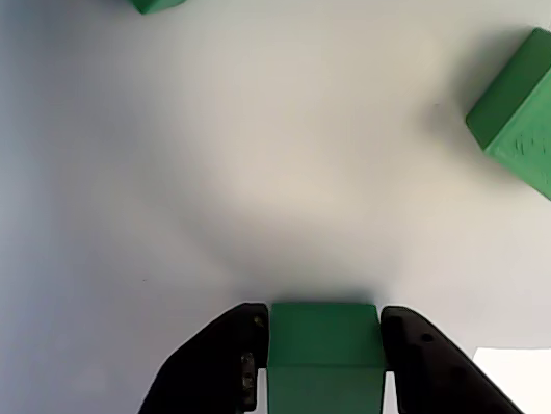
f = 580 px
Prompt: Please give distance of the spot at pixel x=427, y=17 from the spot at pixel x=210, y=49.
A: 1.6 inches
B: 9.6 inches
C: 2.9 inches
D: 5.3 inches
Response: A

Prompt: Estimate the distance between the camera and the spot at pixel x=464, y=184.
A: 4.2 inches
B: 9.1 inches
Response: A

Prompt: What's the camera depth reading for the spot at pixel x=210, y=49?
A: 1.2 inches
B: 2.2 inches
C: 7.6 inches
D: 4.1 inches
Response: D

Prompt: Judging from the image, how far is the spot at pixel x=527, y=238 from the spot at pixel x=234, y=220?
A: 4.1 inches
B: 2.4 inches
Response: B

